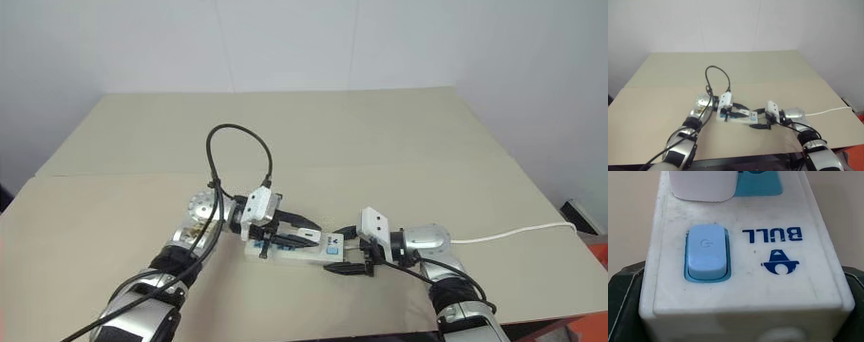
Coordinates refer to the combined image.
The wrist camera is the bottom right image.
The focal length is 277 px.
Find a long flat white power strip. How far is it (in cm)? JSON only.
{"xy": [775, 258], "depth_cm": 7.8}
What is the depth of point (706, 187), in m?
0.089
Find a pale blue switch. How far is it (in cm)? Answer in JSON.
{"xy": [704, 252], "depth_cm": 7.5}
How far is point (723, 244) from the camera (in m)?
0.078
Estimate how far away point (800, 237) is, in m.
0.082
